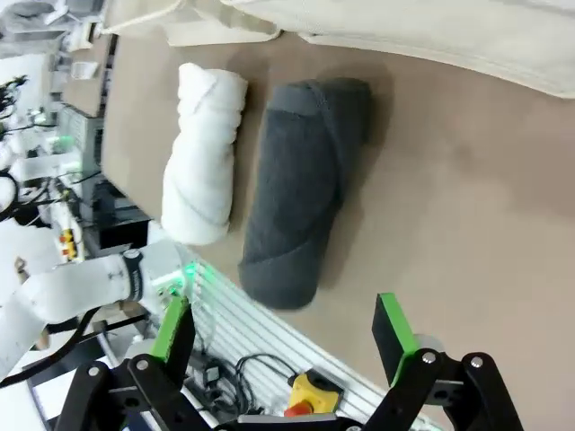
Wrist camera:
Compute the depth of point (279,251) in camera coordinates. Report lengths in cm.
Around 27.7 centimetres.
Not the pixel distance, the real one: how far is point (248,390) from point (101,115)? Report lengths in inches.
Around 54.9 inches.
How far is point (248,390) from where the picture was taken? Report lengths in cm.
Around 69.0 centimetres.
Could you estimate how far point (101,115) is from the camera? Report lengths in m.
Around 1.353 metres.
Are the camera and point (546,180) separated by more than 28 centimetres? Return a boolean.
False
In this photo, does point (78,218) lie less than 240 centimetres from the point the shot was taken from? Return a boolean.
True
